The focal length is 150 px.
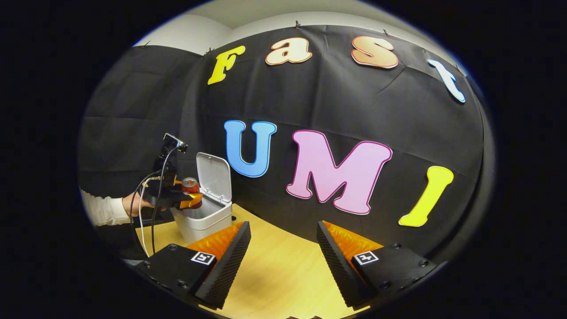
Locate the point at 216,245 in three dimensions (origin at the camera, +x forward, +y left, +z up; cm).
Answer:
(8.8, 5.7, -7.5)

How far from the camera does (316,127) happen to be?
472 millimetres

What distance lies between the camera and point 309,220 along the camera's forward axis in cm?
59.9

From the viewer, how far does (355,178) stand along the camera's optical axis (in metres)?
0.442

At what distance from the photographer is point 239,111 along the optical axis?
25.05 inches

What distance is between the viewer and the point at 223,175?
1.611 feet

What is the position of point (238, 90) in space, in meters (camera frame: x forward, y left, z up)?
(0.608, 0.239, 0.419)

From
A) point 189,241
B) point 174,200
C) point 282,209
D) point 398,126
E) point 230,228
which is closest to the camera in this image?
point 230,228

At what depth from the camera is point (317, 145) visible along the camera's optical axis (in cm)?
48.3

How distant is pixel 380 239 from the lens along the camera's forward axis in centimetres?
42.7

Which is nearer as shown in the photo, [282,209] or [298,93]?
[298,93]

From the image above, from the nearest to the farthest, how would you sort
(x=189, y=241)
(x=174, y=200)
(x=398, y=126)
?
(x=174, y=200) < (x=398, y=126) < (x=189, y=241)

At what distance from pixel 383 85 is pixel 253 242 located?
911 millimetres

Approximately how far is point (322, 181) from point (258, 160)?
30.3 centimetres

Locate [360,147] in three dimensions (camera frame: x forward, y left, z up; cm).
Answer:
(40.8, -23.7, 5.7)

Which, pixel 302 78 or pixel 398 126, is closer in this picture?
pixel 398 126

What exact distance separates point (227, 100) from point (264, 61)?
1.018ft

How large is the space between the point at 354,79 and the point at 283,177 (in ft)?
1.695

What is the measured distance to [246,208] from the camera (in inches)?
33.07

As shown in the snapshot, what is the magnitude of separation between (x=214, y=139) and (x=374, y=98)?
2.870 ft

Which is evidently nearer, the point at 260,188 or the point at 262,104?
the point at 262,104

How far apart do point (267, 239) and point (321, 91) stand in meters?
0.788

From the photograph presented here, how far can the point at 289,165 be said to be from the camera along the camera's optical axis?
570 mm
